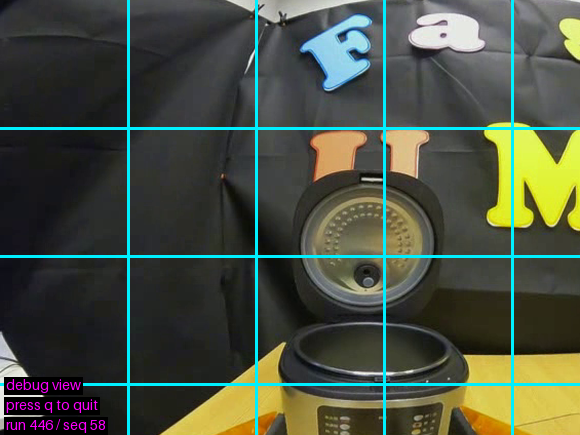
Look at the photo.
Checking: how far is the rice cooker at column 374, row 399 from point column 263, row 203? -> I get 28 inches.
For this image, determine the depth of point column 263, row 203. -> Roughly 36 inches from the viewpoint.
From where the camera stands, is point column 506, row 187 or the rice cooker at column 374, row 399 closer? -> The rice cooker at column 374, row 399 is nearer.
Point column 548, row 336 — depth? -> Approximately 21 inches.
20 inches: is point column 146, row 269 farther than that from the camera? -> yes
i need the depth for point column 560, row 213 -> I'd estimate 22 inches.
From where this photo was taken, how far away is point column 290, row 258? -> Somewhere near 33 inches.
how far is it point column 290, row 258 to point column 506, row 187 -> It's about 23 inches.
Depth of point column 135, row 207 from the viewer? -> Around 32 inches.
